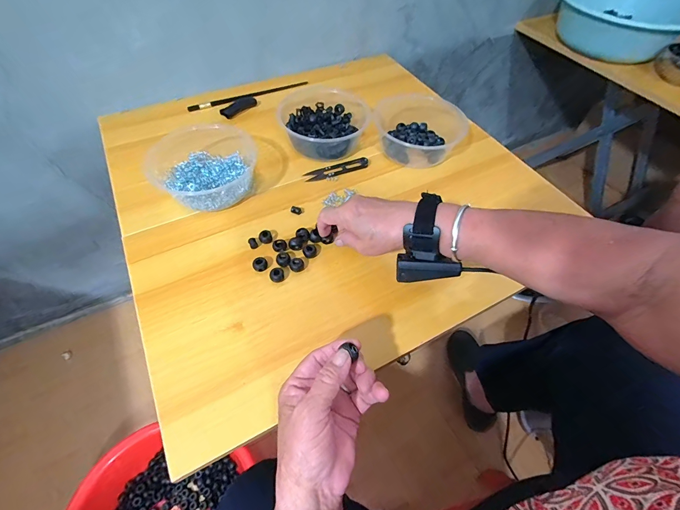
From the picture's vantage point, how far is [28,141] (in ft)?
1.747

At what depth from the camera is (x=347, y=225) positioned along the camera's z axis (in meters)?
0.354

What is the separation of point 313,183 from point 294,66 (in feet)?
0.985

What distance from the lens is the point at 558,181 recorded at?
1203 millimetres

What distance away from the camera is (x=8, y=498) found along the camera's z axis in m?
0.665

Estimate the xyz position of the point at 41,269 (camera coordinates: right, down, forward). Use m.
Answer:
(-0.649, 0.031, 0.715)

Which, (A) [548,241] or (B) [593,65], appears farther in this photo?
(B) [593,65]

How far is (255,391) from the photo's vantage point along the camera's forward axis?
32.0 cm

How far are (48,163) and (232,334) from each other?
50.5 cm

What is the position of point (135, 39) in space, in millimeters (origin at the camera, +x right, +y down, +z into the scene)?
(-328, -345, 527)

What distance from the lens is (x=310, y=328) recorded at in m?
0.362

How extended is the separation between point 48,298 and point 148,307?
2.113ft

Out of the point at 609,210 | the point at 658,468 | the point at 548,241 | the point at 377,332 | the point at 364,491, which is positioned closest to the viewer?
the point at 658,468

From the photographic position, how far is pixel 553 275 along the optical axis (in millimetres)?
276

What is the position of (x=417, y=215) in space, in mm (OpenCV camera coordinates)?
(76, -39, 323)

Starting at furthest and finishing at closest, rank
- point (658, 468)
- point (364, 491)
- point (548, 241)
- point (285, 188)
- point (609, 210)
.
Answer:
point (609, 210)
point (364, 491)
point (285, 188)
point (548, 241)
point (658, 468)

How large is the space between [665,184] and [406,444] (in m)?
1.030

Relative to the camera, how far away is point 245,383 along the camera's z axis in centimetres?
32.4

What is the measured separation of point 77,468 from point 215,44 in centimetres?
92.5

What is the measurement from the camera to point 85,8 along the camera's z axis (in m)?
0.479

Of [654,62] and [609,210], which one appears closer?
[654,62]

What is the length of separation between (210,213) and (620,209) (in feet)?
4.264

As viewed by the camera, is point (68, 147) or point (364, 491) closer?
point (68, 147)
